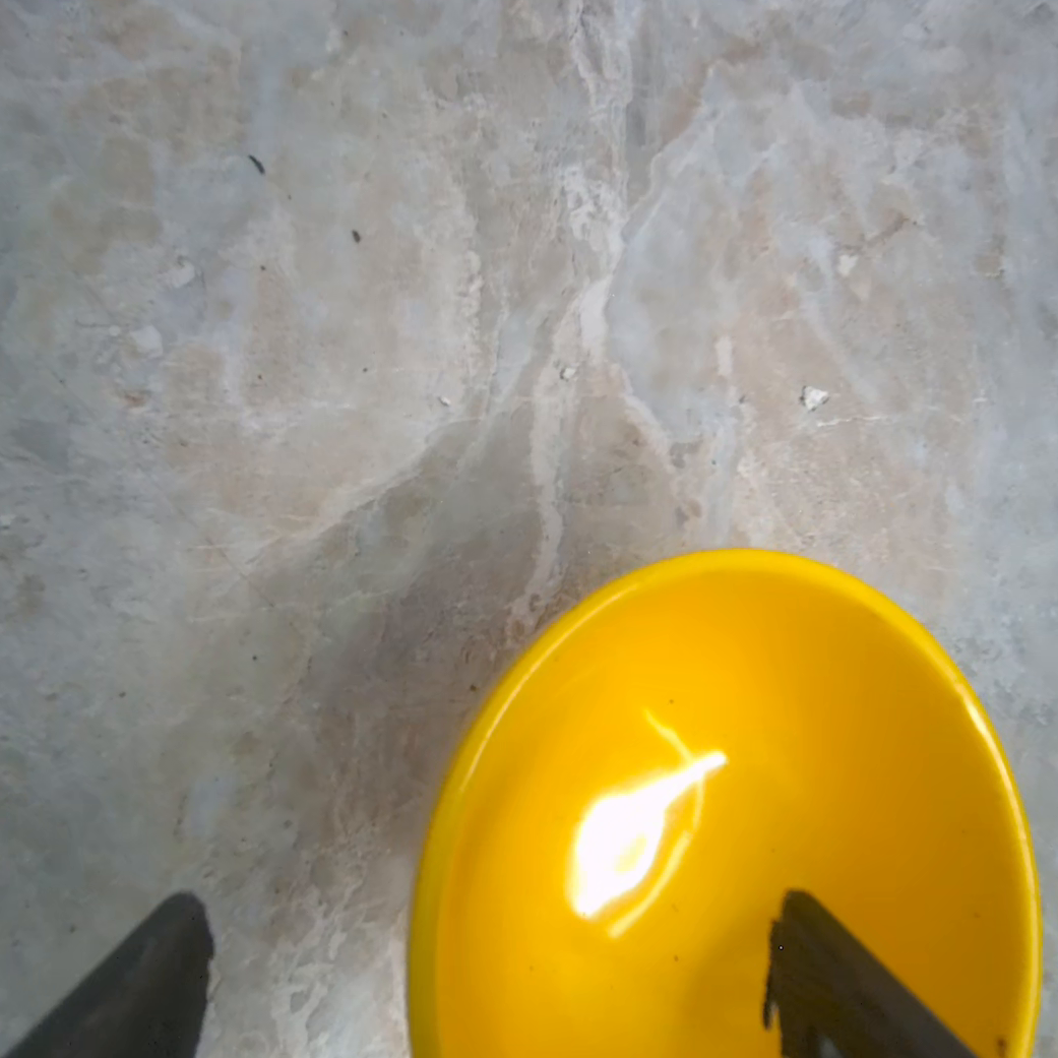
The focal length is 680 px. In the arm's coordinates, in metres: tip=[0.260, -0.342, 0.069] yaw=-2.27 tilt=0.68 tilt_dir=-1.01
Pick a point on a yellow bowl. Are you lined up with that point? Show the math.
Yellow bowl: pixel (733, 739)
Where the gripper would land if lowered vertically: (420, 832)
Gap right in the picture ≈ 0.060 m
Gap up in the picture ≈ 0.019 m
Picture right, in the arm's axes = (cos(yaw), sin(yaw)) = (cos(-2.27), sin(-2.27)) = (-0.644, -0.765)
Picture up, in the arm's axes = (-sin(yaw), cos(yaw)) = (0.765, -0.644)
Move = gap right × picture right + gap up × picture up = 0.060 × (-0.644, -0.765) + 0.019 × (0.765, -0.644) = (-0.024, -0.058) m
Target = tip + move = (0.260, -0.342) + (-0.024, -0.058) = (0.236, -0.400) m
Length of the move = √((-0.024)² + (-0.058)²) = 0.063 m
Lined up (within 0.02 m)? 0.063 ≥ 0.02, so no
